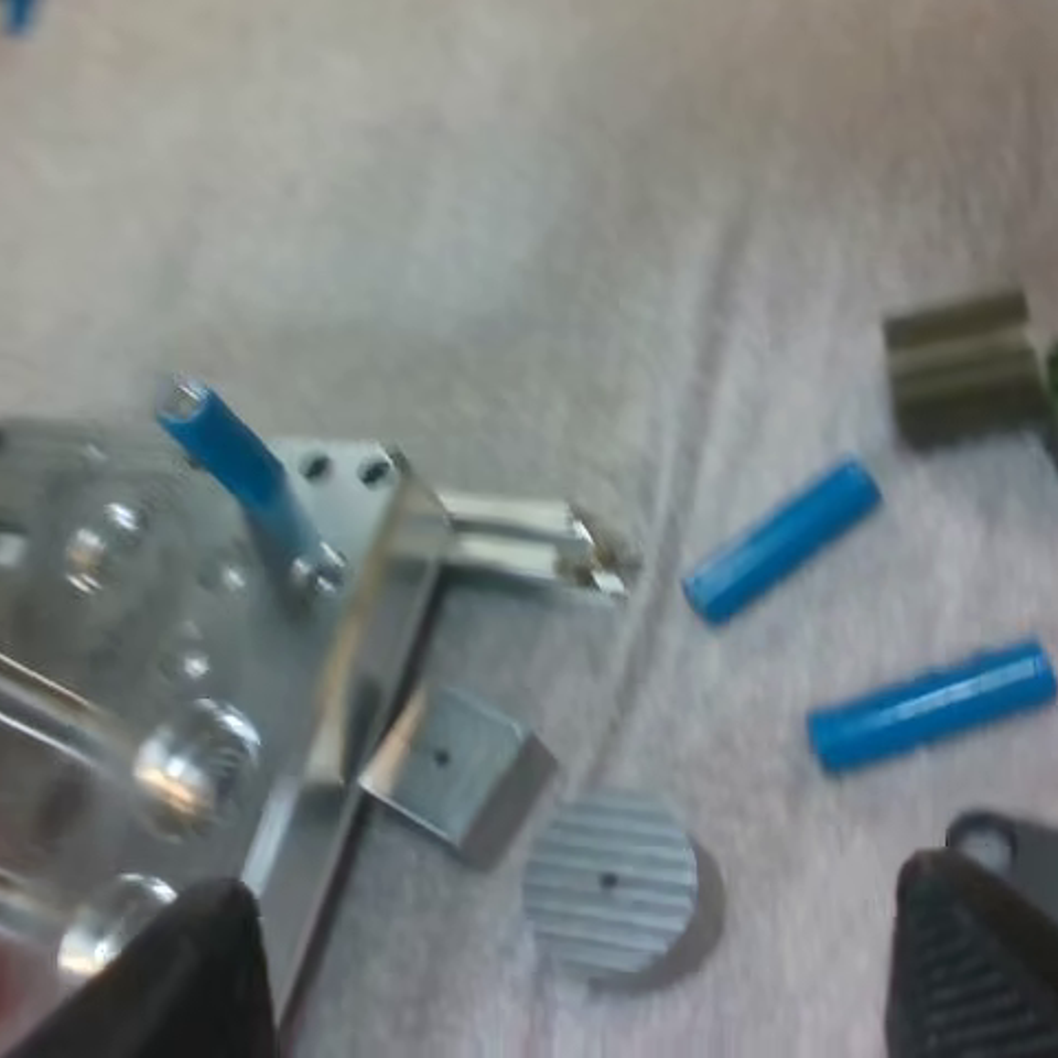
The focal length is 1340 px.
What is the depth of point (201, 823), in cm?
37.9
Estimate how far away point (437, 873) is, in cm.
40.7
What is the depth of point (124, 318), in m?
0.58
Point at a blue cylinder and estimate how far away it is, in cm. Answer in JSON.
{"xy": [816, 516], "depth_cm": 40.4}
